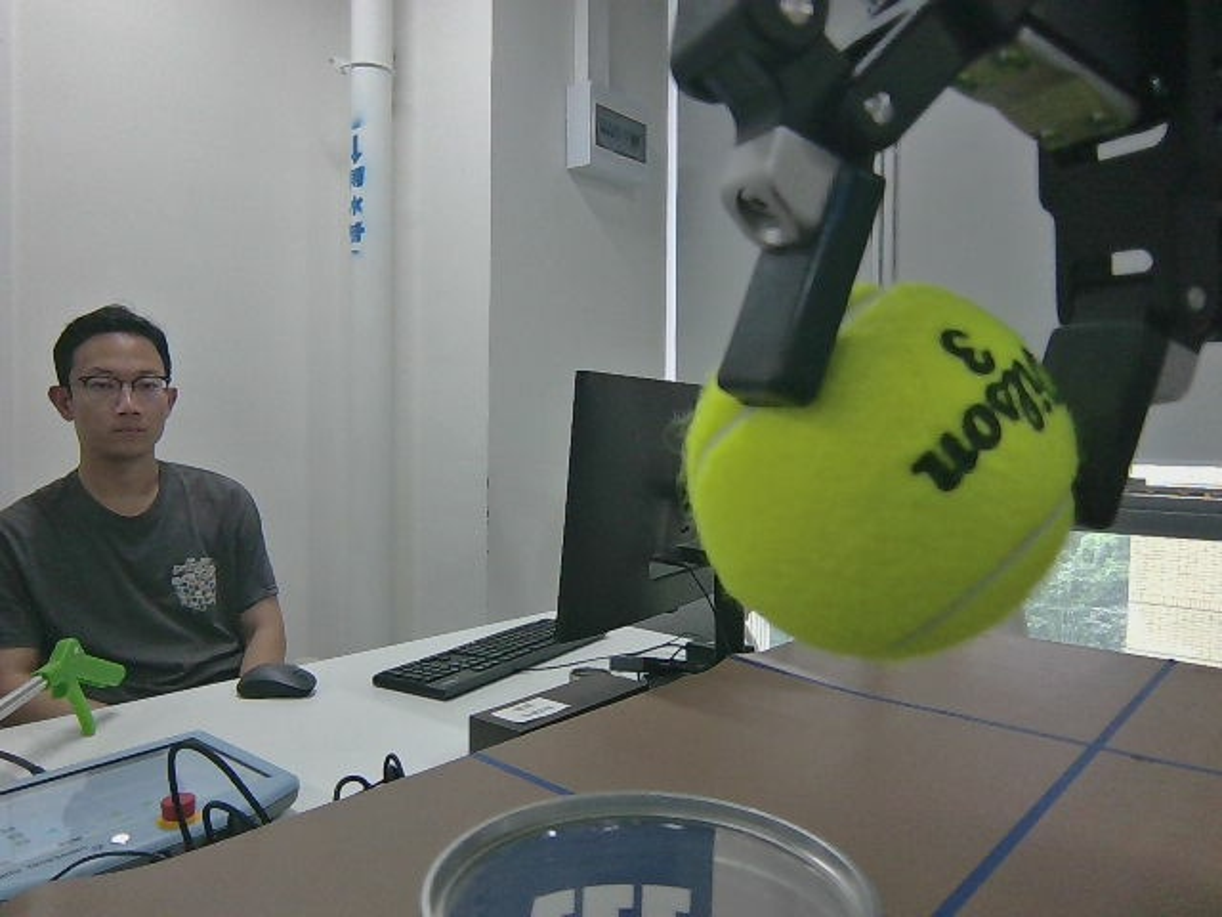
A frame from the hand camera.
[request] Would the tennis ball at x=884, y=516 go between two walls 10 centimeters apart? (yes/no)
[reply] Yes
